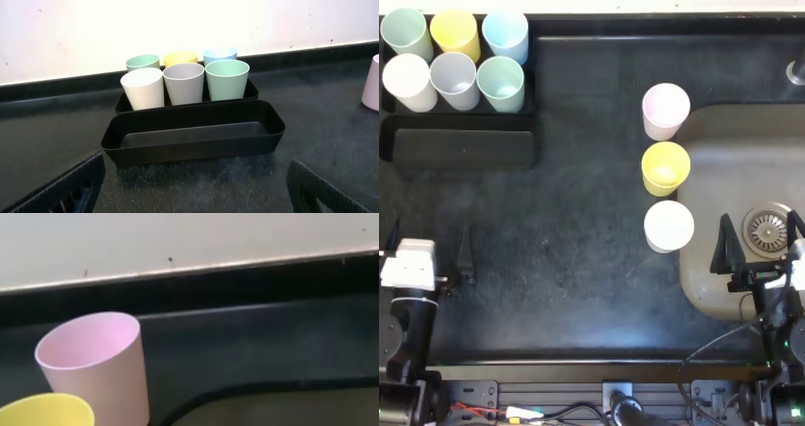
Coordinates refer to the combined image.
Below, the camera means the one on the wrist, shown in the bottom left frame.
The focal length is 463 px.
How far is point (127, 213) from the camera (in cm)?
49.2
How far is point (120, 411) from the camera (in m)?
0.326
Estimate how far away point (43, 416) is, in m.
0.275
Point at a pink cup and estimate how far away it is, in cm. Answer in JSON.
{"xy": [93, 377], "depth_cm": 30.5}
